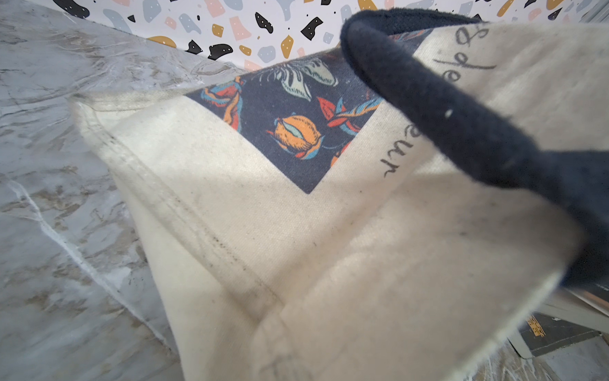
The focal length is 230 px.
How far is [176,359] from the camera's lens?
167 millimetres

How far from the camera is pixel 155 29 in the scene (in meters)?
0.448

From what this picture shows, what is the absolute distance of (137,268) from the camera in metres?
0.194

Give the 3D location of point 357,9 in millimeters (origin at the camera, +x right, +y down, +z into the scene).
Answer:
(107, -342, 499)

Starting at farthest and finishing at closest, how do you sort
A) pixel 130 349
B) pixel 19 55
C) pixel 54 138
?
pixel 19 55 > pixel 54 138 > pixel 130 349

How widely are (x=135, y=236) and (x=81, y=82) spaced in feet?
0.780

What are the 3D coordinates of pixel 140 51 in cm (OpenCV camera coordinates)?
(-27.7, -21.8, 39.4)

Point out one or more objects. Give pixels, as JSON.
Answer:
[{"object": "canvas bag", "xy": [324, 257]}]

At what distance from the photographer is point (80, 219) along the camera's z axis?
20.1 centimetres

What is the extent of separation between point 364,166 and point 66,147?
30.9 cm

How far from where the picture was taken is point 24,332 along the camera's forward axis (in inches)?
5.67

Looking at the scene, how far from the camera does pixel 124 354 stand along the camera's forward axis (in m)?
0.157

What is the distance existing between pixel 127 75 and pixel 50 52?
0.302 ft

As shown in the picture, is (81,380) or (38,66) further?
(38,66)

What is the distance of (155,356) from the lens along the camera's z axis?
6.42 inches

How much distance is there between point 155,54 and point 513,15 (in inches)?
29.90

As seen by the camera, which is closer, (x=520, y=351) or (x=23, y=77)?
(x=23, y=77)

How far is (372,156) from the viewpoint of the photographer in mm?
117
